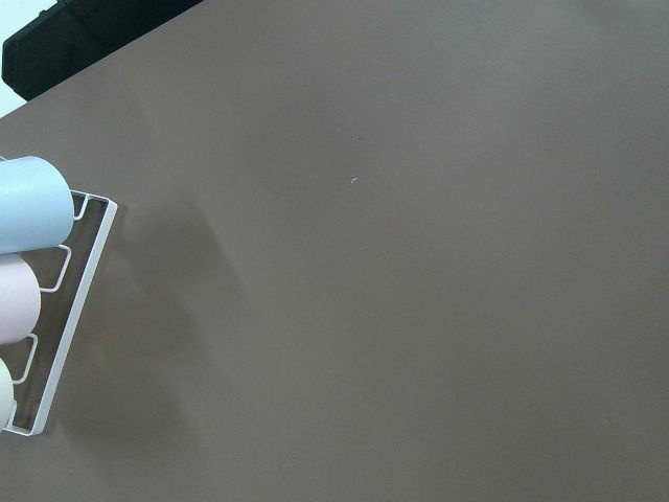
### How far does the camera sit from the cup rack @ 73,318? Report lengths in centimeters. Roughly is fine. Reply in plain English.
The range from the camera to the cup rack @ 73,318 is 46 cm.

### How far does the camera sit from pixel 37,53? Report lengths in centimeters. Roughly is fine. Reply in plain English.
The range from the camera to pixel 37,53 is 51 cm.

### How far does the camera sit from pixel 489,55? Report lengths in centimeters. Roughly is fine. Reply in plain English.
The range from the camera to pixel 489,55 is 48 cm.

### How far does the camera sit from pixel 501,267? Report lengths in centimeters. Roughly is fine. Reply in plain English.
The range from the camera to pixel 501,267 is 43 cm.

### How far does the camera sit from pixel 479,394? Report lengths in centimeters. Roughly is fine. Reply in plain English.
The range from the camera to pixel 479,394 is 41 cm.

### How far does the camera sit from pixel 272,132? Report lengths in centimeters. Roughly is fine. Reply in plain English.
The range from the camera to pixel 272,132 is 49 cm.

